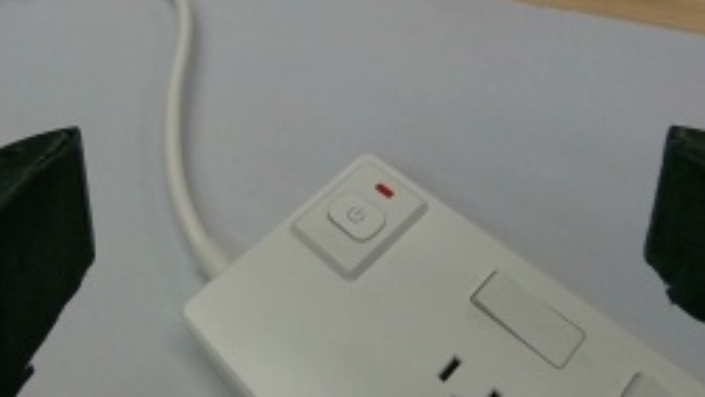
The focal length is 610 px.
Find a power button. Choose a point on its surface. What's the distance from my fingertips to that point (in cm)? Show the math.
Where the fingertips would meet: at (363, 144), depth ≈ 11.2 cm
Power button: at (353, 213), depth ≈ 19.9 cm
Ahead = object depth − fingertip depth = 19.9 − 11.2 = 8.7 cm
Right of the fingertips ≈ 0.4 cm
Down from the fingertips ≈ 2.8 cm
Total distance = √(ahead² + right² + down²) = √(8.7² + 0.4² + 2.8²) = 9.1 cm
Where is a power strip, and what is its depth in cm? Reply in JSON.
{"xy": [387, 334], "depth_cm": 17.2}
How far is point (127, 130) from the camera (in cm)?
27.1
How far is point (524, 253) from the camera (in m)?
0.211
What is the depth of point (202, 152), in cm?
25.7
